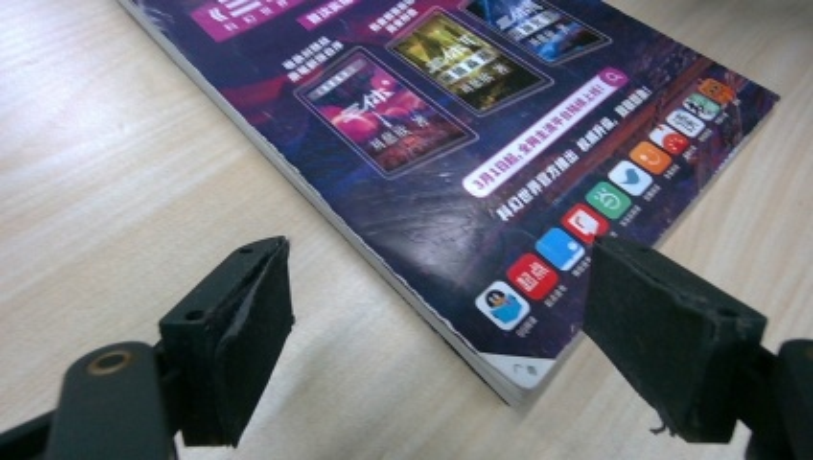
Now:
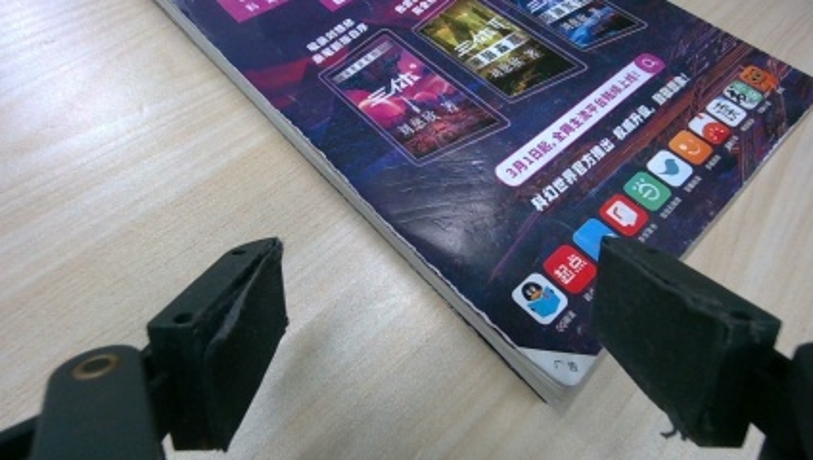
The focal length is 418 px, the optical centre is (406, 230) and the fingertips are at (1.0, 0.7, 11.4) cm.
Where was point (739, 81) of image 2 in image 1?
[697, 93]
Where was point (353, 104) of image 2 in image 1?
[327, 120]
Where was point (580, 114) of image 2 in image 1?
[545, 126]
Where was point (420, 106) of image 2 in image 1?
[392, 121]
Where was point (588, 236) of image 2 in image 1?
[550, 244]
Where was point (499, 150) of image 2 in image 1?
[467, 163]
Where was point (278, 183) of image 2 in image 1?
[254, 197]
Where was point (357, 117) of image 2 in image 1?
[330, 133]
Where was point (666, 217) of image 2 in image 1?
[625, 225]
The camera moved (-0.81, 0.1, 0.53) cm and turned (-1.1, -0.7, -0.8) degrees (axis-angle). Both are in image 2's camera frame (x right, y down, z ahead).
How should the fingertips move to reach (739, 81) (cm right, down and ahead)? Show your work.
Same point in image 1: (697, 93)
Lens distortion: small
With the camera's turn undone = (697, 93) rotated by (1.1, 0.7, 0.8) degrees = (709, 87)
Parallax in x = 709 − 739 = -30 px
Pixels from centre = 709 − 406 = 303 px
Depth = (focal length × move right − pixels from centre × move ahead) ÷ parallax = (418 × (-0.81) − 303 × 0.53) ÷ (-30) = (-338.58 − 160.59) ÷ (-30) = -499.17 ÷ (-30) = 16.6 cm
Right of the camera ≈ 13.4 cm
Down from the camera ≈ -6.0 cm
From the fingertips = (right, down, depth) − fingertips = (13.4, -6.0, 16.6) − (1.0, 0.7, 11.4) = (12.4, -6.7, 5.2) cm
Between the fingers? no
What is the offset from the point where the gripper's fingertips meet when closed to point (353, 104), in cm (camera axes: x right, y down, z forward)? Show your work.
Same point in image 1: (327, 120)
Lens distortion: small
With the camera's turn undone = (327, 120) rotated by (1.1, 0.7, 0.8) degrees = (333, 111)
Parallax in x = 333 − 353 = -20 px
Pixels from centre = 333 − 406 = -73 px
Depth = (focal length × move right − pixels from centre × move ahead) ÷ parallax = (418 × (-0.81) − (-73) × 0.53) ÷ (-20) = (-338.58 − (-38.69)) ÷ (-20) = -299.89 ÷ (-20) = 15.0 cm
Right of the camera = (x − centre x) × depth ÷ focal length = (353 − 406) × 15.0 ÷ 418 = -1.9 cm
Down from the camera = (y − centre y) × depth ÷ focal length = (104 − 230) × 15.0 ÷ 418 = -4.5 cm
From the fingertips = (right, down, depth) − fingertips = (-1.9, -4.5, 15.0) − (1.0, 0.7, 11.4) = (-2.9, -5.2, 3.6) cm
Between the fingers? no
